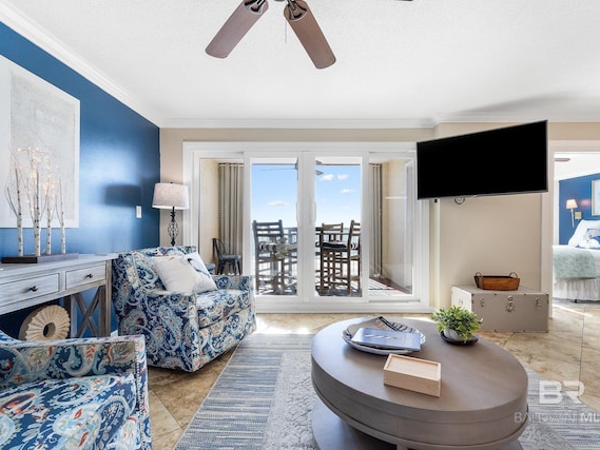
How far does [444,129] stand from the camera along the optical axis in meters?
3.19

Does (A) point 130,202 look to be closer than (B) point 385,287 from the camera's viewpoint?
Yes

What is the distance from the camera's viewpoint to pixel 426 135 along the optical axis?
3.36 m

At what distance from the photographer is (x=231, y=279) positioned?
8.64 feet

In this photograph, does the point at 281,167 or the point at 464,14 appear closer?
the point at 464,14

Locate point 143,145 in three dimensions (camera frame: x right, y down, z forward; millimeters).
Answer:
(-1662, -845, 3087)

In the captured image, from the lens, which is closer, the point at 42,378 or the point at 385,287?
the point at 42,378

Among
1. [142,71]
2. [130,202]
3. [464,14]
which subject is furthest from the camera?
[130,202]

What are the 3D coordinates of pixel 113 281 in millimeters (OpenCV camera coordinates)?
(-1357, 415, 2112)

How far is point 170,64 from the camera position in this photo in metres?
2.26

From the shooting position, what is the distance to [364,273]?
3475mm

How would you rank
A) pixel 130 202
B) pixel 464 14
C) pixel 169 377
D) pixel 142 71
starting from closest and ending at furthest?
pixel 464 14 < pixel 169 377 < pixel 142 71 < pixel 130 202

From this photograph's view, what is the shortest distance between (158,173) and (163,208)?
51 centimetres

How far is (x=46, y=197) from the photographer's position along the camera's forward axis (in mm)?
1765

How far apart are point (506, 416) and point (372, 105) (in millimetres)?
2759

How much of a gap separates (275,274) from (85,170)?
7.14 ft

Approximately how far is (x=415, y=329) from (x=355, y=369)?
62 centimetres

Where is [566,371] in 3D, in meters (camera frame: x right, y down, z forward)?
(1.93, 1.06, 2.01)

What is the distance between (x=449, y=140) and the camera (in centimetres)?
289

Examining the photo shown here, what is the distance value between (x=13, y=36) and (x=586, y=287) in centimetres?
627

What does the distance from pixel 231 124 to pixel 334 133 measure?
1235 millimetres

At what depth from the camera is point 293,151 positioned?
3.43 metres

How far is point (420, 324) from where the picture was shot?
68.5 inches
